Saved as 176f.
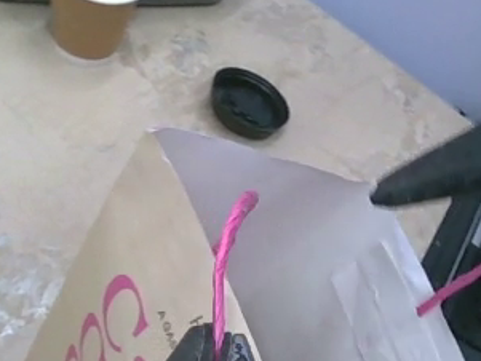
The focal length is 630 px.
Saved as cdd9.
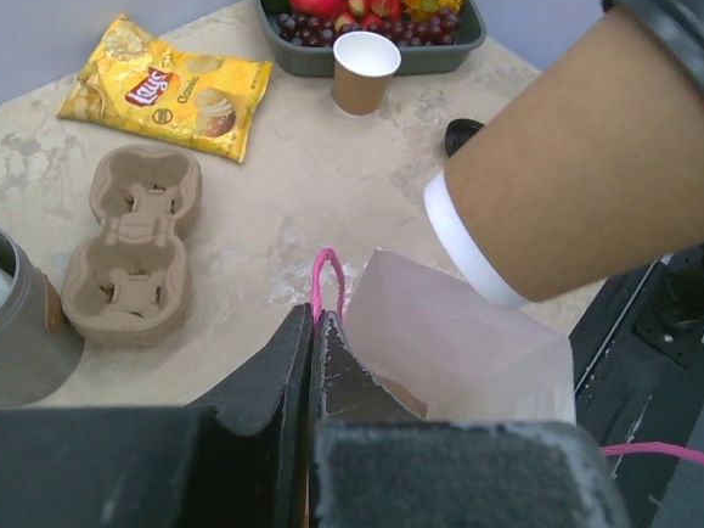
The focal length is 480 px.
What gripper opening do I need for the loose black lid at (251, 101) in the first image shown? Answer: 9.1 centimetres
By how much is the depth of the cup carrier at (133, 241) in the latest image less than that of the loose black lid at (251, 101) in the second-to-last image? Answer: 22.8 centimetres
